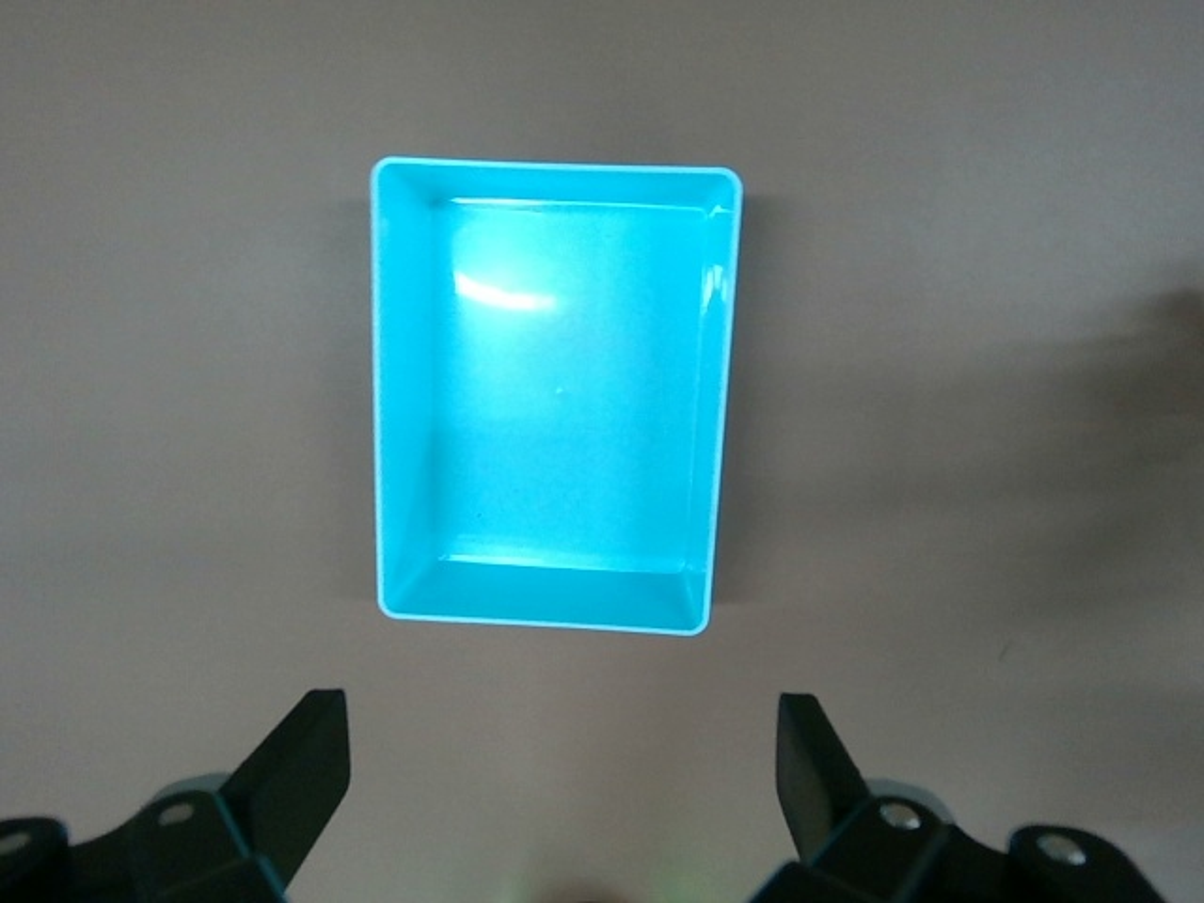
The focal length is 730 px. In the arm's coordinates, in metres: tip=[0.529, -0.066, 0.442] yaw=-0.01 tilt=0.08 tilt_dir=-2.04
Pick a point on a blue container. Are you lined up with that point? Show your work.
Blue container: at (712, 377)
Where the gripper would land: (614, 449)
Gap right in the picture ≈ 0.074 m
Gap up in the picture ≈ 0.062 m
Picture right, in the arm's axes = (cos(yaw), sin(yaw)) = (cos(-0.01), sin(-0.01)) = (1.000, -0.010)
Picture up, in the arm's axes = (-sin(yaw), cos(yaw)) = (0.010, 1.000)
Move = gap right × picture right + gap up × picture up = 0.074 × (1.000, -0.010) + 0.062 × (0.010, 1.000) = (0.075, 0.061) m
New position = tip + move = (0.529, -0.066) + (0.075, 0.061) = (0.604, -0.005) m
Distance to move = √(0.075² + 0.061²) = 0.097 m
Lined up (within 0.02 m)? 0.097 ≥ 0.02, so no
